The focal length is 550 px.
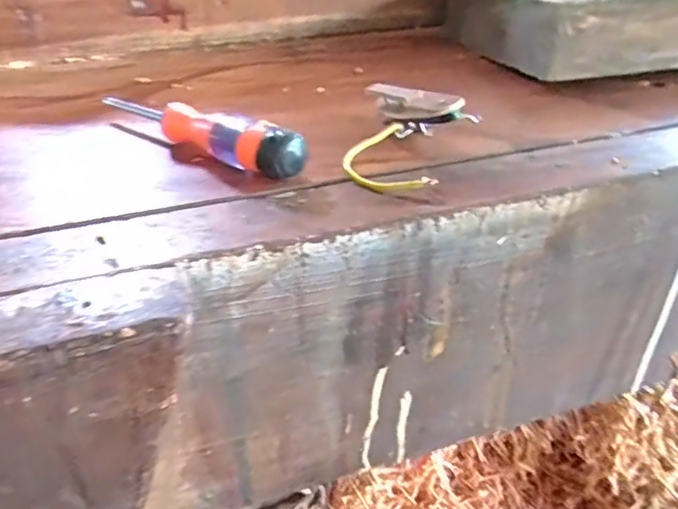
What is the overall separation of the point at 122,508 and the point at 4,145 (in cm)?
26.5

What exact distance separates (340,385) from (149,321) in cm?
15.2

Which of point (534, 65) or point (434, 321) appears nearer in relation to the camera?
point (434, 321)

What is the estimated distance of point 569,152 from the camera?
35.1 centimetres

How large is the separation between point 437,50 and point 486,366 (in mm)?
337

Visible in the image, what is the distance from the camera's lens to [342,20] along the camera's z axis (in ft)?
2.120

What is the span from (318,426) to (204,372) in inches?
3.71

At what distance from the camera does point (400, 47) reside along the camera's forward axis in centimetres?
57.1

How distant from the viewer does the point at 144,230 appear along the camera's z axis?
0.909 feet

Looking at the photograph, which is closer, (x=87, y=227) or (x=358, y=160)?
(x=87, y=227)

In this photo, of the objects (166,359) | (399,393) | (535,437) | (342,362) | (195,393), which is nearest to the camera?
(166,359)

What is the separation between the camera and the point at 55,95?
0.467 meters

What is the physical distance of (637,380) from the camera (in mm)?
457

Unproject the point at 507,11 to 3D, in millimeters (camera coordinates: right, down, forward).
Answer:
(158, -229, 535)

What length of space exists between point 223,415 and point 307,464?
83 mm

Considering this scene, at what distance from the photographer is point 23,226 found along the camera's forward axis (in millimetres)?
277

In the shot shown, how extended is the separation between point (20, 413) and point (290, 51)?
47.7 cm

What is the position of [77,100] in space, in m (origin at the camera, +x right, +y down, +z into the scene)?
(-0.221, -0.130, 0.452)

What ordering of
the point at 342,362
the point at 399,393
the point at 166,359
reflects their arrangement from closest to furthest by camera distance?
the point at 166,359
the point at 342,362
the point at 399,393

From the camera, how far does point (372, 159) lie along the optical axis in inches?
13.84

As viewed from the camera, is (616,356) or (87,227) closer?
(87,227)

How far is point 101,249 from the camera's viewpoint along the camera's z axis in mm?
261

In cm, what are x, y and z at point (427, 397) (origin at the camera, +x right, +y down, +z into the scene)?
(5.8, 9.5, 37.3)
